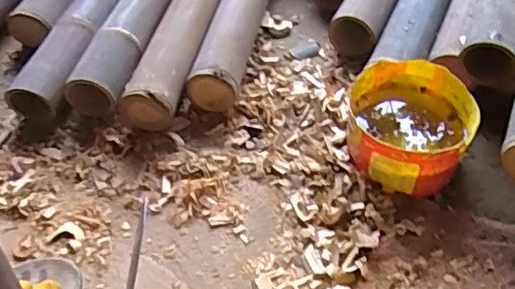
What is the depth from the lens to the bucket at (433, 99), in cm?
69.0
